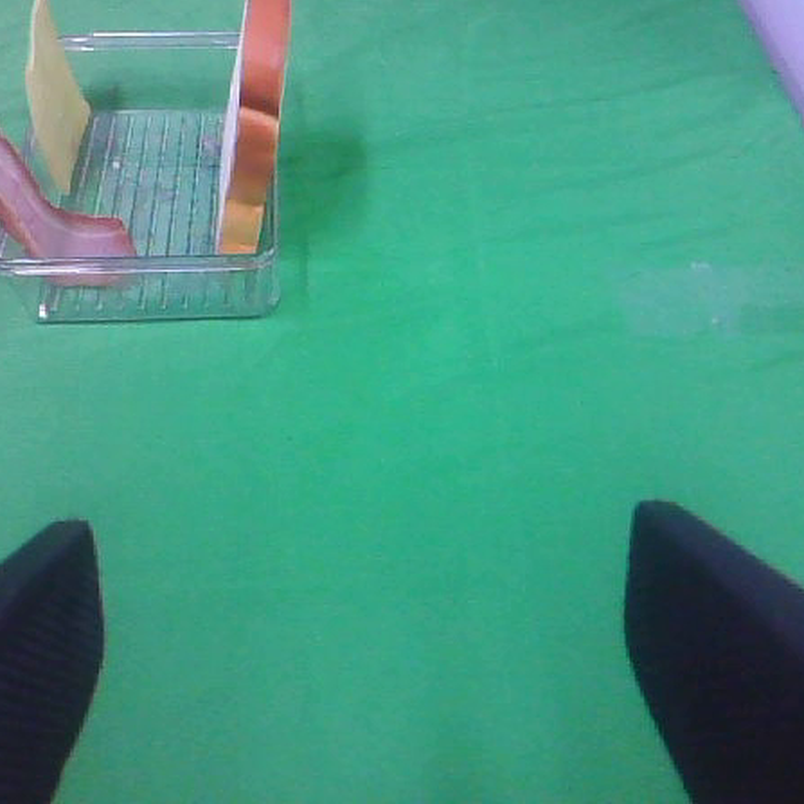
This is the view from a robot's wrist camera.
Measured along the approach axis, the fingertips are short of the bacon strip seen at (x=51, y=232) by 36.1 centimetres.
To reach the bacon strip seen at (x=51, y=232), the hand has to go left.
